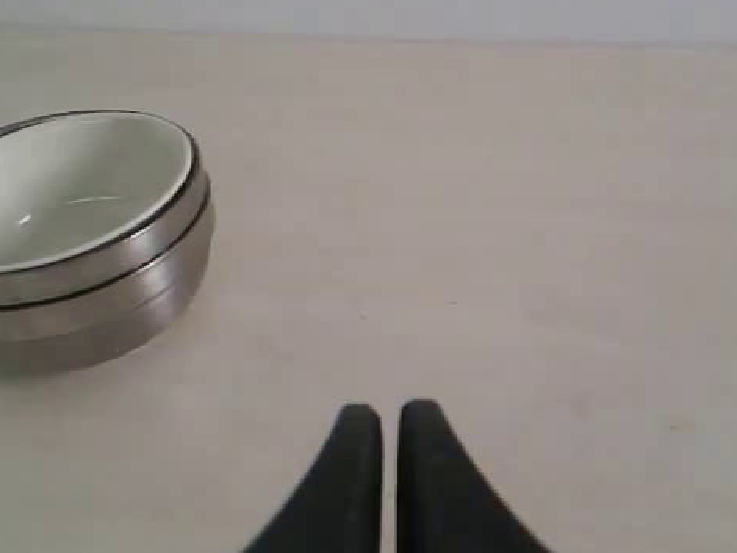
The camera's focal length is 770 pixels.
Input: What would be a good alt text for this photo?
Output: Dark gripper fingers reach over a pale, mostly empty surface with silvery bowls at the left.
Input: How far off is the point at pixel <43, 190> from whoever took this picture?
Output: 0.409 m
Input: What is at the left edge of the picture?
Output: It looks like a stack of round bowls with a pale inside and a shiny silvery outside.
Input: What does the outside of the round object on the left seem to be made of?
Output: Shiny metal, by the look of it
Input: Is it the spot at pixel <8, 157> or the spot at pixel <166, 25> that's closer to the camera?
Output: the spot at pixel <8, 157>
